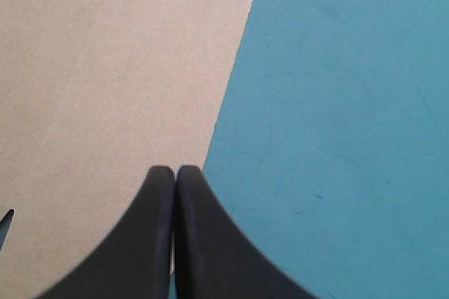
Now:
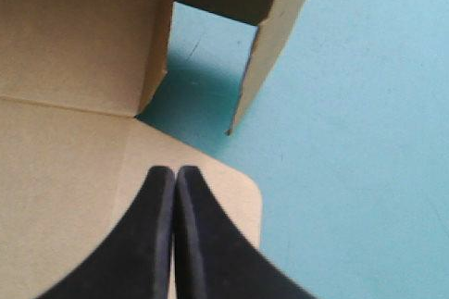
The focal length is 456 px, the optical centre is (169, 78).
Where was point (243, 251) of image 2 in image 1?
on the gripper
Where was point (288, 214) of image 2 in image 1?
[272, 101]
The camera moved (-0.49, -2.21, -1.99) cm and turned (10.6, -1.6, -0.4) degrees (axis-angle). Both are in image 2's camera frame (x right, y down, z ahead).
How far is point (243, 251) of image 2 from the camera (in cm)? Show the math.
Same point in image 1: it moves with the camera, so can't triangulate
Depth by eye ≈ 8.0 cm
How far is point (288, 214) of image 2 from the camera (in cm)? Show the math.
Same point in image 1: (272, 101)
Lens distortion: small
With the camera's turn undone = (272, 101) rotated by (-10.6, 1.6, 0.4) degrees = (288, 189)
Disparity in y = 189 - 214 = -25 px
Pixels from centre = 189 - 78 = 111 px
Depth = (focal length × move down - pixels from centre × move ahead) / disparity = (456 × (-2.21) - 111 × (-1.99)) / (-25) = (-1007.76 - (-220.89)) / (-25) = -786.87 / (-25) = 31.5 cm
